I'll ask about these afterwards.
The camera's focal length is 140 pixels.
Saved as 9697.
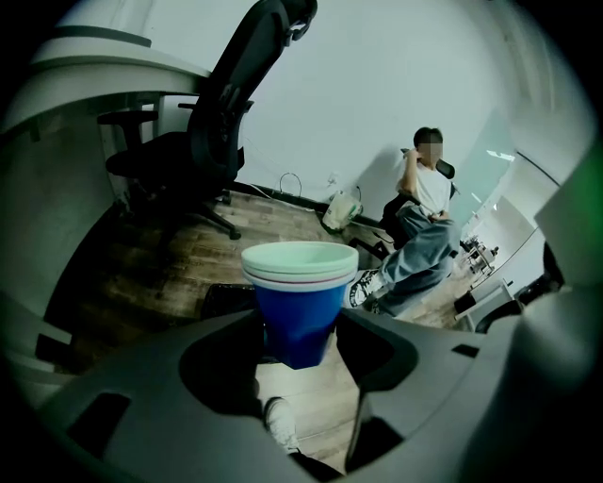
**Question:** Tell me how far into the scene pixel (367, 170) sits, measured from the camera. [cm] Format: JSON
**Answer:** {"value_cm": 114.2}

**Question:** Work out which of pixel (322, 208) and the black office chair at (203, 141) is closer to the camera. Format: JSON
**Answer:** {"value": "black office chair at (203, 141)"}

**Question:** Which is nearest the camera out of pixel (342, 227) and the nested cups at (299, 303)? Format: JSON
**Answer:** {"value": "nested cups at (299, 303)"}

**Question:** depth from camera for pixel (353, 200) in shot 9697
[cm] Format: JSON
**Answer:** {"value_cm": 109.4}

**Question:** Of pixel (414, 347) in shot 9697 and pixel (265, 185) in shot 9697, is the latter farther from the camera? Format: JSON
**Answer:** {"value": true}

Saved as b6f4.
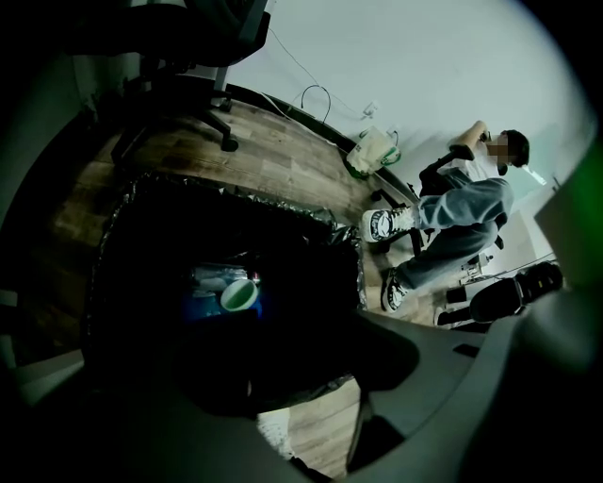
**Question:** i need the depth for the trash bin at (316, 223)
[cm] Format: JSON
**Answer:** {"value_cm": 16.3}

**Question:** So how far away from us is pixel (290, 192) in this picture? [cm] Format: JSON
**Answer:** {"value_cm": 56.0}

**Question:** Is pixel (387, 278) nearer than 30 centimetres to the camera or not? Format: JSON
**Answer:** {"value": false}

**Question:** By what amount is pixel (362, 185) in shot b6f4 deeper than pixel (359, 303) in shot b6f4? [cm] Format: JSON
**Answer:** {"value_cm": 77.5}

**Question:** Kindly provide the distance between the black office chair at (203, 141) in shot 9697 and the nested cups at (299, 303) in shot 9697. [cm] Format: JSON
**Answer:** {"value_cm": 54.4}

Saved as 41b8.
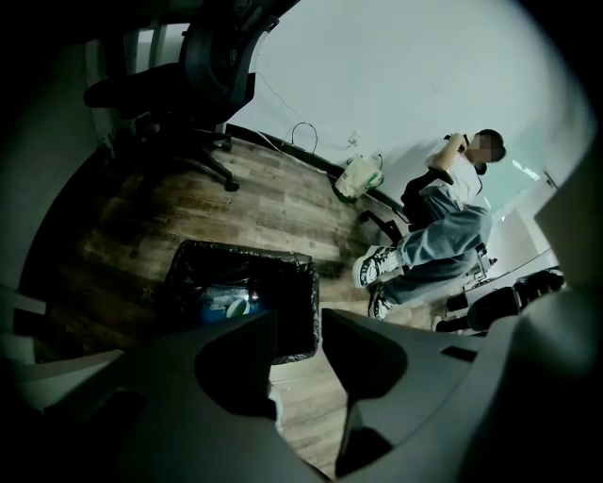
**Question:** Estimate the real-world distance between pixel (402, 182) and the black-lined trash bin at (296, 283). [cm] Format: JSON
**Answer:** {"value_cm": 156.3}

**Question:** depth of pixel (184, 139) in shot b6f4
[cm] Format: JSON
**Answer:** {"value_cm": 39.3}

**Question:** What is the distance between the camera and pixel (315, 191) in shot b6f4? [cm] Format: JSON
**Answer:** {"value_cm": 63.6}

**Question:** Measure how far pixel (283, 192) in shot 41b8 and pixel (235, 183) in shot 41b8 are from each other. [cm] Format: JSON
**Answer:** {"value_cm": 28.0}

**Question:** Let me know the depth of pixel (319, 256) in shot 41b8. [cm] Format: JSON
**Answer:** {"value_cm": 71.3}

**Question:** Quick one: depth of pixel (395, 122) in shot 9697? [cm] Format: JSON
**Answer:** {"value_cm": 81.9}

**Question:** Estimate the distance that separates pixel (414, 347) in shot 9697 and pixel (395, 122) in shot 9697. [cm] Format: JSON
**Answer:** {"value_cm": 146.1}

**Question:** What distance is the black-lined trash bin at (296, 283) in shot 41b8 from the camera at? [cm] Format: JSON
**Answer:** {"value_cm": 32.0}

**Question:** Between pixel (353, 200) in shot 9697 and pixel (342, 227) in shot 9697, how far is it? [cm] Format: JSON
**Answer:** {"value_cm": 24.6}

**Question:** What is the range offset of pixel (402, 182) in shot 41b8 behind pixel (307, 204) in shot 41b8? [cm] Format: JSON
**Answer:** {"value_cm": 38.9}

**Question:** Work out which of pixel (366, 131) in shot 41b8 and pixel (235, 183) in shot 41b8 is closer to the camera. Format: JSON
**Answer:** {"value": "pixel (235, 183) in shot 41b8"}

